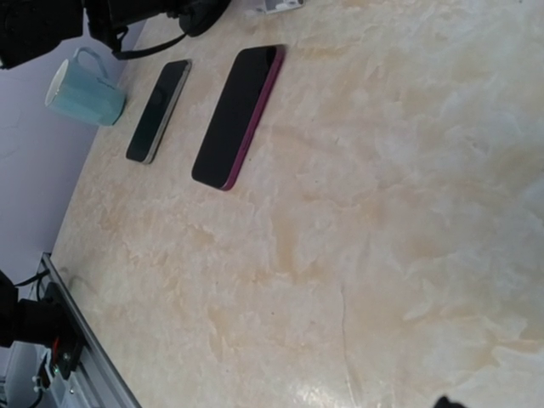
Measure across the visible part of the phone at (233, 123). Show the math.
Physical size ≈ 14.7 cm
Edge pixels: (209, 185), (264, 46)
Size in the image = √((264 - 209)² + (185 - 46)²) = 149 px
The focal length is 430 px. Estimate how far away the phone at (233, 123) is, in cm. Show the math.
Depth = focal length × physical size / size in the image = 430 × 14.7 / 149 = 42.4 cm
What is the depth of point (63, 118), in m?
0.741
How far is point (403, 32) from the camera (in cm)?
30.4
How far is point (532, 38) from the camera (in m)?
0.229
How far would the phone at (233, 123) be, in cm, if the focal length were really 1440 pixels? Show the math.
Depth = focal length × physical size / size in the image = 1440 × 14.7 / 149 = 142.1 cm
